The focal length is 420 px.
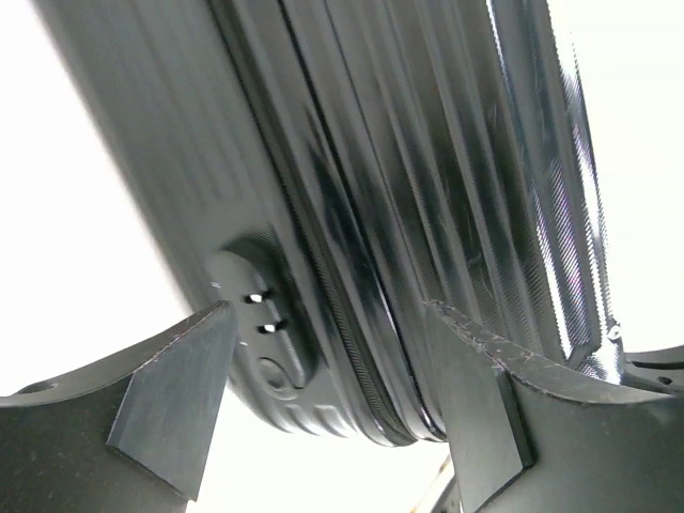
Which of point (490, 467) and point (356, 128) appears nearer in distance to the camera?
point (490, 467)

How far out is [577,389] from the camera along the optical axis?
68 millimetres

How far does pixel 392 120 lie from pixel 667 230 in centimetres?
66.6

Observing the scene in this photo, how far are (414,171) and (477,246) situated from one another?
35mm

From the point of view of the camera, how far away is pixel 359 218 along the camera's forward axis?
164 mm

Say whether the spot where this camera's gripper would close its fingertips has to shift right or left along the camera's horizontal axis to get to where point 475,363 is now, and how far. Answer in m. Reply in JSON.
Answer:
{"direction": "right", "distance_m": 0.035}

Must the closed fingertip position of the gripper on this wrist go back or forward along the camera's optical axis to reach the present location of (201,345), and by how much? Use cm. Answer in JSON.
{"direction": "back", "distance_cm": 3.5}

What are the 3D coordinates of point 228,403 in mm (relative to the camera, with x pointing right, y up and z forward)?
(-73, -88, 259)

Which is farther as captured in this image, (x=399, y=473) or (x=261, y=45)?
(x=399, y=473)

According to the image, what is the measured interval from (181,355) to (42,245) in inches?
5.18

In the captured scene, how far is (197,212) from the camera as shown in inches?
7.25

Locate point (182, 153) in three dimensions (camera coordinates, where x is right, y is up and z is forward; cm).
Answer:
(-6.8, 4.6, 17.4)

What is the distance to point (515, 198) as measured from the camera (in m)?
0.141

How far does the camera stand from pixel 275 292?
0.592 ft

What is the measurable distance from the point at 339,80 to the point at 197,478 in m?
0.132

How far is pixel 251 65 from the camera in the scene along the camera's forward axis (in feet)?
0.492

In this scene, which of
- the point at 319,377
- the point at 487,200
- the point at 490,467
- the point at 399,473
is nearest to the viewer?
the point at 490,467

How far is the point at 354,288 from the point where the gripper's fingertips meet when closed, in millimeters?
27

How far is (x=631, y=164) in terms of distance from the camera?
24.97 inches

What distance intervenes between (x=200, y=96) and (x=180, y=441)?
125 millimetres

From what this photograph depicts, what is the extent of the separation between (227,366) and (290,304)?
0.164ft

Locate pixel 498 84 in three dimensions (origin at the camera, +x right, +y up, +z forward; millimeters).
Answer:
(47, 55, 128)

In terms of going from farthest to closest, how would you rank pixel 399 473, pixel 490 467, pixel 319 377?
pixel 399 473 > pixel 319 377 > pixel 490 467

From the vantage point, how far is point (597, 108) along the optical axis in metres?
0.650

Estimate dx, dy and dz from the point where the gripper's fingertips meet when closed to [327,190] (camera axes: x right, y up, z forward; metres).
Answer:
(-0.001, 0.044, 0.012)

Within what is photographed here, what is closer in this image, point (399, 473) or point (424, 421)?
point (424, 421)

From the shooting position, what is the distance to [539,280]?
15.0cm
